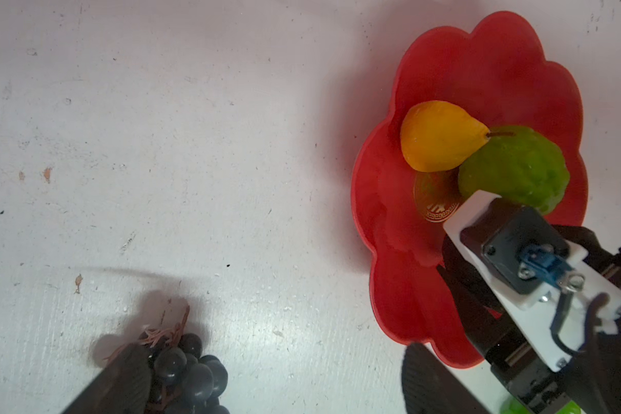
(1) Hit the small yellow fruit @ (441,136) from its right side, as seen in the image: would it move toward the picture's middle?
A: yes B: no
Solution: A: yes
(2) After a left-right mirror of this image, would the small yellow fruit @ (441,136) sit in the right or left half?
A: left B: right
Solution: A: left
